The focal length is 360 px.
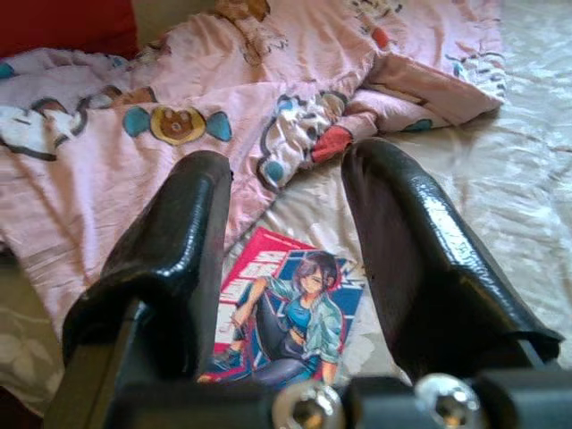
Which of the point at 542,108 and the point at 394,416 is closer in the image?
the point at 394,416

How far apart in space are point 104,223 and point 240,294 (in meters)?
0.18

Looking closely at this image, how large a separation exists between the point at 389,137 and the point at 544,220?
0.818 feet

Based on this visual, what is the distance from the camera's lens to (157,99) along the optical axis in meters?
0.58

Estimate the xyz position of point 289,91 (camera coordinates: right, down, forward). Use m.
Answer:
(0.007, -0.192, 0.579)

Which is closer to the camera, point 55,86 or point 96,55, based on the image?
point 55,86

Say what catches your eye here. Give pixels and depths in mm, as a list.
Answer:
- book (281, 317): 383 mm

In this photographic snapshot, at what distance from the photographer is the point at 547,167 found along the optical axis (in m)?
0.56

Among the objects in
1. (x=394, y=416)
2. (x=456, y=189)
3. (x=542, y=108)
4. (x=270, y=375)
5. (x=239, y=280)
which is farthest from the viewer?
(x=542, y=108)

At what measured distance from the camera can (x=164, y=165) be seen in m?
0.47

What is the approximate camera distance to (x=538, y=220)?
492mm

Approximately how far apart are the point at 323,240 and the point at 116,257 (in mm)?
395

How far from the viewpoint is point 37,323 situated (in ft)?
1.28

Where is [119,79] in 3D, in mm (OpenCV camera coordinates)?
(-298, -237, 650)

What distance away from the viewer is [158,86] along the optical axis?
60.6 centimetres

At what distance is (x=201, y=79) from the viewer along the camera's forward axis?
0.64 metres

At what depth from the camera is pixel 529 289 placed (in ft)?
1.39

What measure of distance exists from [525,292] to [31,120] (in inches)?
25.62
